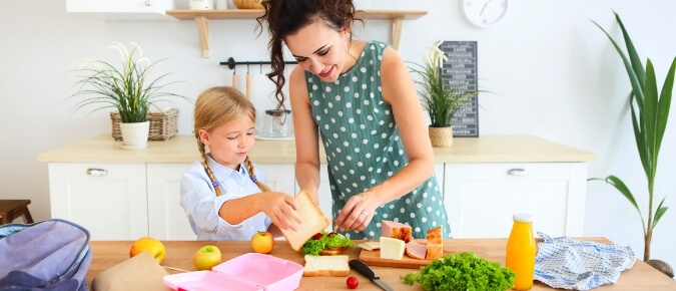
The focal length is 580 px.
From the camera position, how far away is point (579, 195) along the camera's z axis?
8.90 feet

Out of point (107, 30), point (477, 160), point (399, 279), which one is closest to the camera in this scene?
point (399, 279)

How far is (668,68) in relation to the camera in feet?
10.6

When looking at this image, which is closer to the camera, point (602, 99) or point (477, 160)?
point (477, 160)

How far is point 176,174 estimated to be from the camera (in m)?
2.62

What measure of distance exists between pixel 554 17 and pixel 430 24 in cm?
68

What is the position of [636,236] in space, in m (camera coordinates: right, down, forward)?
(1.74, 0.53, 3.37)

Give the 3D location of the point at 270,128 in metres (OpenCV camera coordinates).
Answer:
(-0.36, -0.09, 3.11)

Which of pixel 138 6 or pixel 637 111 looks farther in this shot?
pixel 637 111

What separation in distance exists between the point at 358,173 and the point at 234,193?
0.40m

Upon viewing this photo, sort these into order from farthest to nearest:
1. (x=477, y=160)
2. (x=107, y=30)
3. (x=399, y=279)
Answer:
(x=107, y=30), (x=477, y=160), (x=399, y=279)

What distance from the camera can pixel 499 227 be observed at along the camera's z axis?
108 inches

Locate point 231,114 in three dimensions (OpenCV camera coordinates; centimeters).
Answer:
(-33, -9, 178)

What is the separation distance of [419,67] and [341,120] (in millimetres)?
1483

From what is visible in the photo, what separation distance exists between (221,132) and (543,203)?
1.64m

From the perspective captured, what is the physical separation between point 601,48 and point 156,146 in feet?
7.94

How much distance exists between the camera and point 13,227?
4.31ft

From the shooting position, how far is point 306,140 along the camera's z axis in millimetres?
1882

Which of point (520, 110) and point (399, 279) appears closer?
point (399, 279)

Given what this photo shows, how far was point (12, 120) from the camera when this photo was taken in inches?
125

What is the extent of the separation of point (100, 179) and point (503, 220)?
1.88 meters

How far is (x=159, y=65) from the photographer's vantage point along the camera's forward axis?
3.15 m

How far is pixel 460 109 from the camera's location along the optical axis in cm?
316
